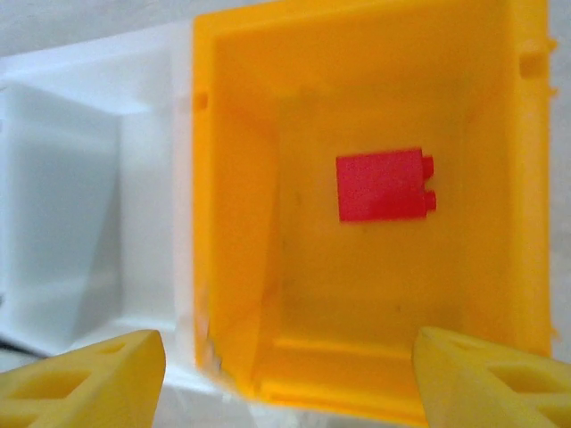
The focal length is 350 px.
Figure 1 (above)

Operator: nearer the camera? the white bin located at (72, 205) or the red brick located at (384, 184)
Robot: the red brick
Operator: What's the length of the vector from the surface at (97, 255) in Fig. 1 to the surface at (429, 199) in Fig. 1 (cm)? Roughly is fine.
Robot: 20 cm
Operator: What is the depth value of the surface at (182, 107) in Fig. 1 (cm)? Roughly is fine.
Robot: 14 cm
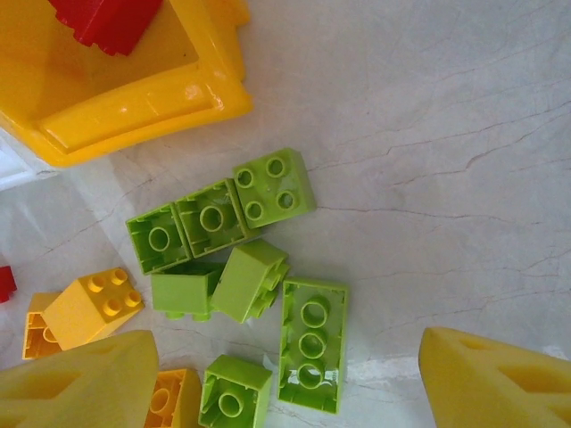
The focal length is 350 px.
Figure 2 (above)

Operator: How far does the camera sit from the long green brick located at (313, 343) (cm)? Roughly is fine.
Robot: 17 cm
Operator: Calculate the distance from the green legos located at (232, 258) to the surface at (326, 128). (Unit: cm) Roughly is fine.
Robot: 8 cm
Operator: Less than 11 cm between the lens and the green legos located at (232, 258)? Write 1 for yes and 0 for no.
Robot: 0
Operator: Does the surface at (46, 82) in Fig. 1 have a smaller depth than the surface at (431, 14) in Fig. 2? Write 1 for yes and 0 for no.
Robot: 0
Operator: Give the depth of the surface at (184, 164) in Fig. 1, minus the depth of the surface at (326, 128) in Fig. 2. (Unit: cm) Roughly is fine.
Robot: -3 cm
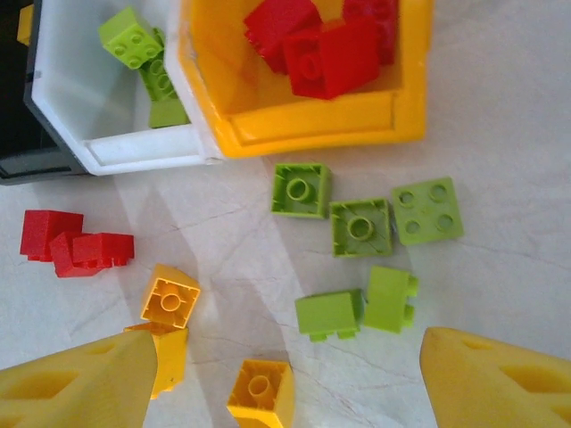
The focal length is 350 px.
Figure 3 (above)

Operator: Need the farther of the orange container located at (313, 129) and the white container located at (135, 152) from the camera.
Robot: the white container
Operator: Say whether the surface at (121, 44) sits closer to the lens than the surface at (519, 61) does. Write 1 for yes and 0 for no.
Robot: 0
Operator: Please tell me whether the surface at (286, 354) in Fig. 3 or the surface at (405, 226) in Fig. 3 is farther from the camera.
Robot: the surface at (286, 354) in Fig. 3
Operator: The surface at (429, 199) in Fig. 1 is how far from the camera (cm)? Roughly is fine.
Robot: 16 cm
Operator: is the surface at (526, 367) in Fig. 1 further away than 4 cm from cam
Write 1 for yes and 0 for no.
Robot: 1
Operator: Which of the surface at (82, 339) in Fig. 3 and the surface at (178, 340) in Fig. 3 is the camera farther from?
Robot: the surface at (82, 339) in Fig. 3
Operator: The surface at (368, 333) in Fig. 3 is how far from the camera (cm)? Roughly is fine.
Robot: 21 cm
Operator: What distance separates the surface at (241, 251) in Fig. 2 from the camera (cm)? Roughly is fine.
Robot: 16 cm
